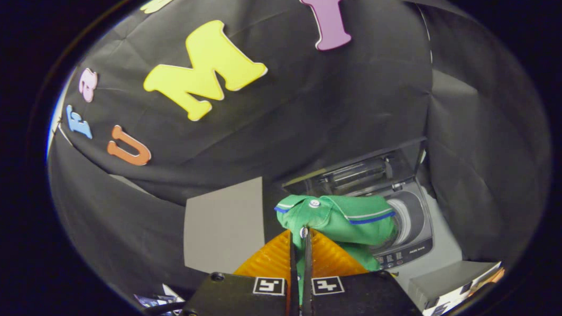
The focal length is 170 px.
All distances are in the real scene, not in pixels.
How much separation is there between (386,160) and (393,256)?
0.336 metres

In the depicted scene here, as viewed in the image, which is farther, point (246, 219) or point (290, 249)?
point (246, 219)

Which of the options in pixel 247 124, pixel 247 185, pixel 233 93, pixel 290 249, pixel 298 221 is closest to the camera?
pixel 290 249

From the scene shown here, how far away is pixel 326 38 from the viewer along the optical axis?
39.2 cm

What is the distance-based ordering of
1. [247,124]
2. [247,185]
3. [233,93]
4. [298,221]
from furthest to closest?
1. [247,124]
2. [233,93]
3. [247,185]
4. [298,221]

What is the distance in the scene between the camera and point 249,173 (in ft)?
3.345

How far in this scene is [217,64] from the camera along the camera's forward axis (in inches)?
16.91

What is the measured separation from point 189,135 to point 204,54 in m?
0.419

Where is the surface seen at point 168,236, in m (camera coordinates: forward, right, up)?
(0.879, -0.829, -0.615)

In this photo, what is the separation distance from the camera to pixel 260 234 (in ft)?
1.058

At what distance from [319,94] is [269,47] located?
0.951 ft

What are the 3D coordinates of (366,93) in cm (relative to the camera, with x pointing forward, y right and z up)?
(60.4, 34.7, 31.7)

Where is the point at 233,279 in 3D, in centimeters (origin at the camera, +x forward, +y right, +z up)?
(6.2, -2.7, -6.9)

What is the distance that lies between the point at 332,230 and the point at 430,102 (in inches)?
29.13

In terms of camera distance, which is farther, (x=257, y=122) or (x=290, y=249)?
(x=257, y=122)

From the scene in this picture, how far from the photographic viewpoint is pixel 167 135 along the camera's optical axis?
0.646 metres

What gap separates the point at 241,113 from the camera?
637 mm

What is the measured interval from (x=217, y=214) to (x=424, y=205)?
59.0cm

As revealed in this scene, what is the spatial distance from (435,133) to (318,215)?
76.4 cm

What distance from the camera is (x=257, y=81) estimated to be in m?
0.522

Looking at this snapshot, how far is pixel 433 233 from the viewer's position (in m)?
0.283

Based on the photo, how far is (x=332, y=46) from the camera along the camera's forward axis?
0.424 m
